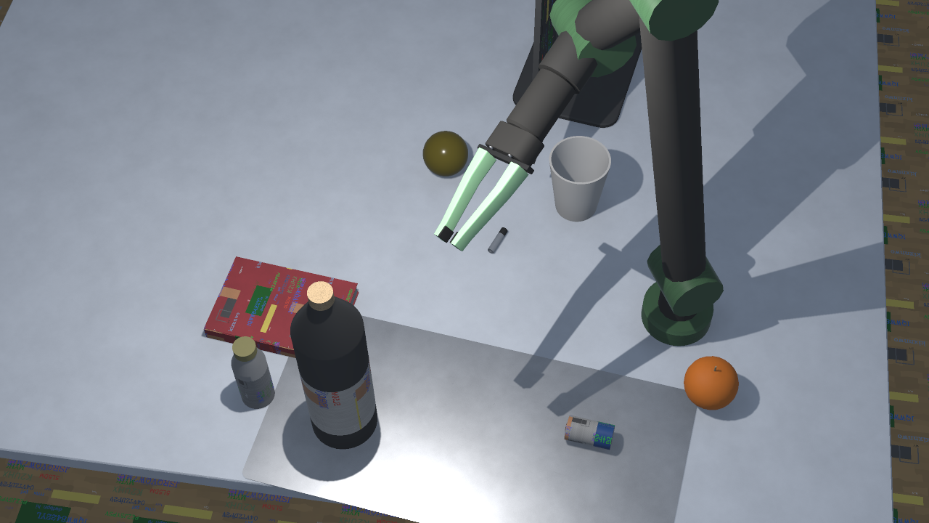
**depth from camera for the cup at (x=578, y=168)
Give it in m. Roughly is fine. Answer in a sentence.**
I'd say 1.9 m.

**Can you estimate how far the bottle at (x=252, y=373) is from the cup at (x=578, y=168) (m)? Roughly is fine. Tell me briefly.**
approx 0.6 m

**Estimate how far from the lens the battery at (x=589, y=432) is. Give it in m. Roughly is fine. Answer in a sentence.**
Its depth is about 1.7 m.

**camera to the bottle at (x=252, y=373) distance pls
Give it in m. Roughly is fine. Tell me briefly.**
1.7 m from the camera.

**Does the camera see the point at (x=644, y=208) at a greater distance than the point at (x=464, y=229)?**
yes

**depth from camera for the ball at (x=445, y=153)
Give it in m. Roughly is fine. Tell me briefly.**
Maybe 1.9 m.

